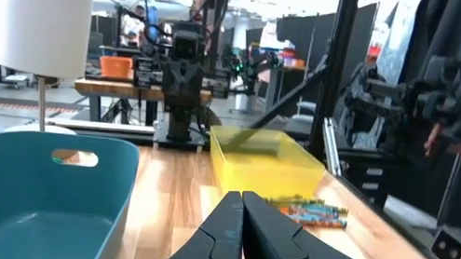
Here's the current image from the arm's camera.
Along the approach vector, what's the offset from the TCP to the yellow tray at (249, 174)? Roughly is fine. 39 cm
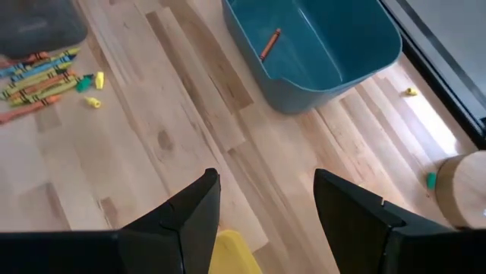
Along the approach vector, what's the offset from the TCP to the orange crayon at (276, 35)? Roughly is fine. 38 cm
